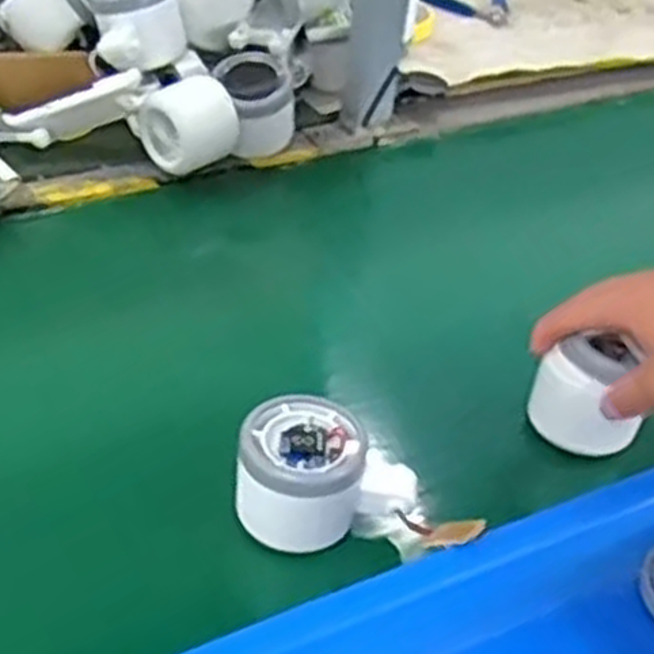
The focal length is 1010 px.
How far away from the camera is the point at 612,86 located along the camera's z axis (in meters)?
0.939

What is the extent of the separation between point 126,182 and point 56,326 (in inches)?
4.51

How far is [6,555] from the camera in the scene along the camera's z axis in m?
0.734

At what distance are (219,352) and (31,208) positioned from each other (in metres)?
0.177

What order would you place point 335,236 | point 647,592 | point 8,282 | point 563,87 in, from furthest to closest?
point 563,87 > point 335,236 > point 8,282 > point 647,592

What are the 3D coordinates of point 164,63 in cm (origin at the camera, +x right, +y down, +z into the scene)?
(-11.8, -18.9, 74.0)

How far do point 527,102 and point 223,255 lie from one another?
0.309 m

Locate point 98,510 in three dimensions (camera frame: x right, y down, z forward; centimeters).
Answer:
(-17.4, 14.0, 74.9)

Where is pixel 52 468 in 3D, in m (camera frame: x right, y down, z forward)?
(-0.207, 0.106, 0.740)

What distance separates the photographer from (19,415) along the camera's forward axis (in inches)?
28.65

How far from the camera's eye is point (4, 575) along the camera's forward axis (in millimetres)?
734

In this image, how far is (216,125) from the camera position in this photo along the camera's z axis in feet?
2.322

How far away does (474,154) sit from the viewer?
86.4cm

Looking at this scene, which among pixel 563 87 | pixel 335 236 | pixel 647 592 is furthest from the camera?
pixel 563 87

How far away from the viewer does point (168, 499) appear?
2.481 feet

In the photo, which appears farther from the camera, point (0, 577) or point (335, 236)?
point (335, 236)

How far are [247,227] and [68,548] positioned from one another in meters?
0.281

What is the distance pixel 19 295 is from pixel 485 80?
43.0cm

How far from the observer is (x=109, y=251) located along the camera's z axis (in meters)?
0.713

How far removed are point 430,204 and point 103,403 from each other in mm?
316

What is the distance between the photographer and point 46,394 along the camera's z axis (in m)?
0.730

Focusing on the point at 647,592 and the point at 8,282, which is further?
the point at 8,282
